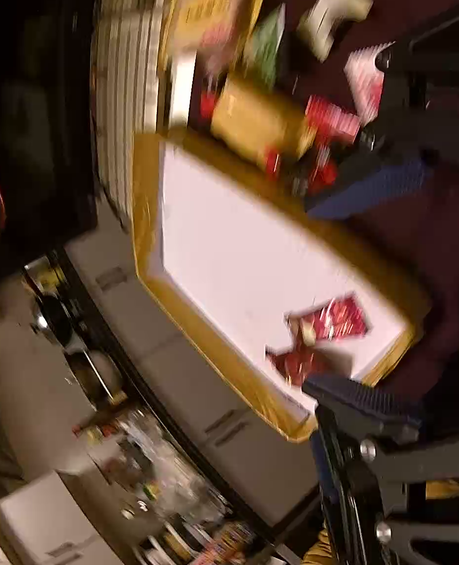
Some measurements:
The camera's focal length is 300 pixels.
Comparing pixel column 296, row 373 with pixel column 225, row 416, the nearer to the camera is pixel column 296, row 373.
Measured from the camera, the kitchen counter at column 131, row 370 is 1.018 meters away.
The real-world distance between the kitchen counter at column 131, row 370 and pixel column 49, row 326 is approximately 0.586 meters.
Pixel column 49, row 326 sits 1.271 meters from the camera.
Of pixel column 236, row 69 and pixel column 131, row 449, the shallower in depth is pixel column 236, row 69.
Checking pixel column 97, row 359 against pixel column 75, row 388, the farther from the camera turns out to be pixel column 75, row 388.
